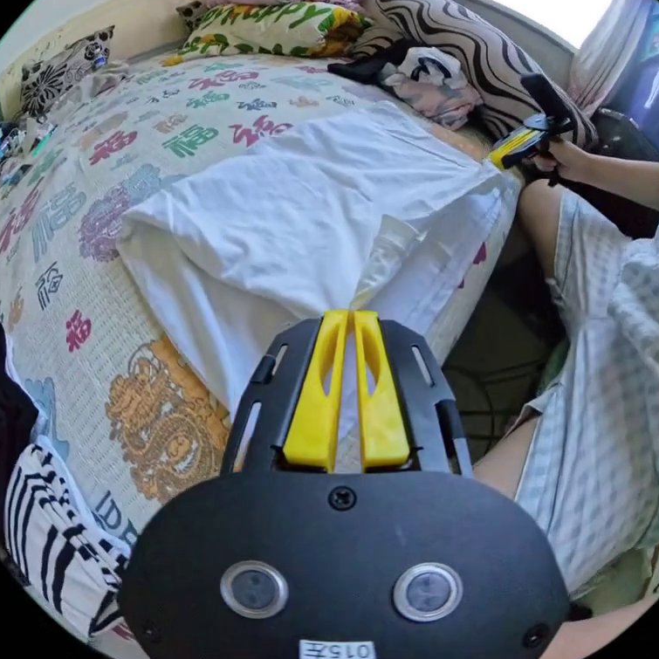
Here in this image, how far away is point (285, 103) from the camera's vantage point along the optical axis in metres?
0.383

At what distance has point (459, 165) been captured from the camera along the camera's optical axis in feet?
1.193

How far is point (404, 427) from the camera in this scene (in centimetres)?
6.9

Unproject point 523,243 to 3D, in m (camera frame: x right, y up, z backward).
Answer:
(0.474, 0.204, -0.456)

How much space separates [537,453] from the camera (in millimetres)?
172

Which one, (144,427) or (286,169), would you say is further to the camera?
(286,169)

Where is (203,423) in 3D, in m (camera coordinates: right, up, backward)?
(-0.114, -0.086, -0.198)

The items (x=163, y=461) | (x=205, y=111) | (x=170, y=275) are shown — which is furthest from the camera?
(x=205, y=111)

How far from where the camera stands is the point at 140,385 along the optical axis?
0.659 ft

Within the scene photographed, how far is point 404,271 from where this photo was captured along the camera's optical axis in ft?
0.863

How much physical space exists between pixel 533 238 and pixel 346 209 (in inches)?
17.03

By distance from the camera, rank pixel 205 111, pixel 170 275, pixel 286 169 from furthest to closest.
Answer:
pixel 205 111
pixel 286 169
pixel 170 275

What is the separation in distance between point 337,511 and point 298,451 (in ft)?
0.073

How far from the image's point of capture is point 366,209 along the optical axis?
0.286m

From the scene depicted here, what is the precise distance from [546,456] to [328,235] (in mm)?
334

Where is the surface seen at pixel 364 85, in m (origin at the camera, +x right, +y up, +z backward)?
(0.088, 0.720, -0.494)

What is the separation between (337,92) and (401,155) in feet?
1.087

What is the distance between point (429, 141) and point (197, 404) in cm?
58.6

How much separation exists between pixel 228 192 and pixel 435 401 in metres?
0.314

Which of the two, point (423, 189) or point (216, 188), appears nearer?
point (216, 188)

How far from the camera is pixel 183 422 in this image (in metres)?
0.197

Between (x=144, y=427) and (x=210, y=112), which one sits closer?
(x=144, y=427)

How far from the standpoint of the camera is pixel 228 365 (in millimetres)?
201
